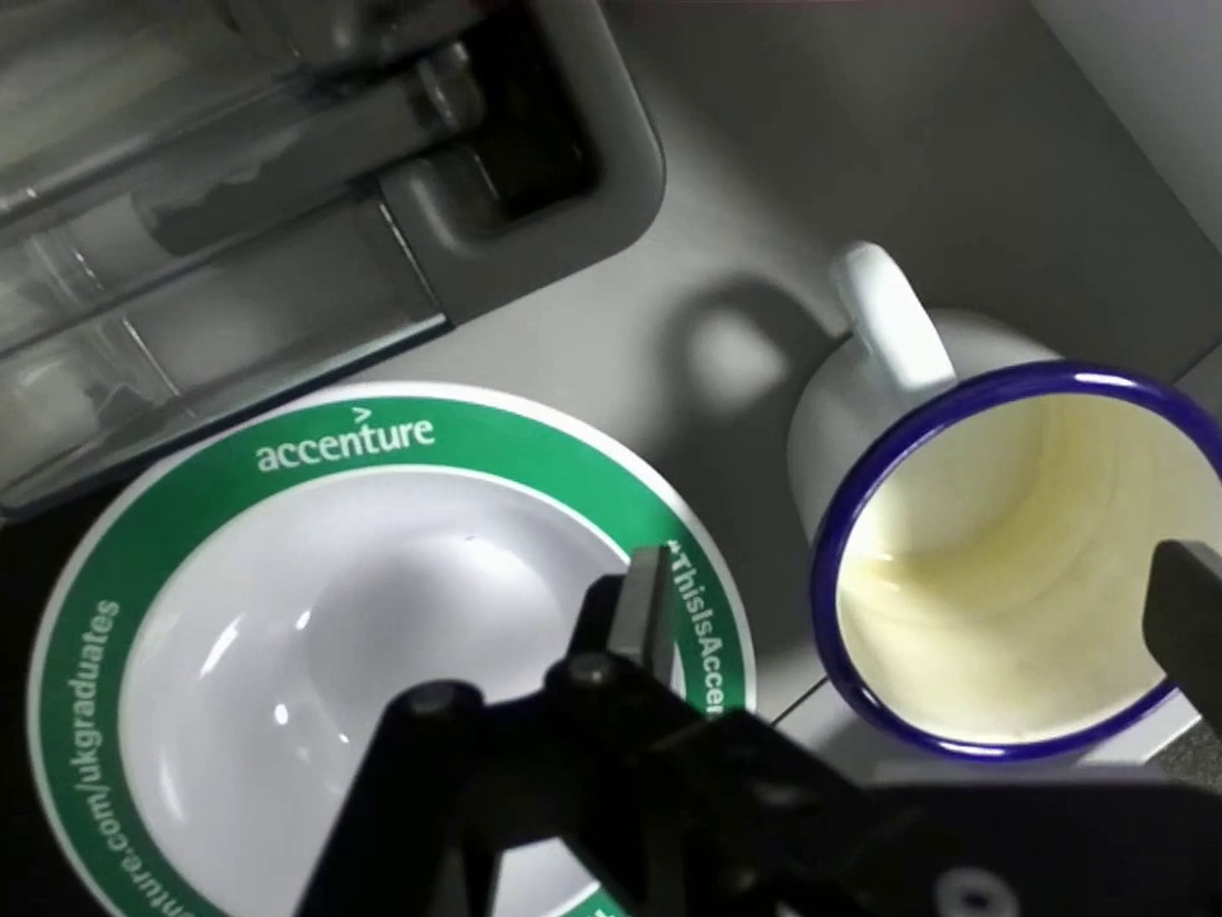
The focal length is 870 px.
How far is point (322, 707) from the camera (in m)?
0.217
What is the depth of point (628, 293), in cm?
22.6
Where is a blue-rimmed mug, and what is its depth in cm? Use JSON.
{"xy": [1007, 561], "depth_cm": 24.6}
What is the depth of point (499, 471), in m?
0.203
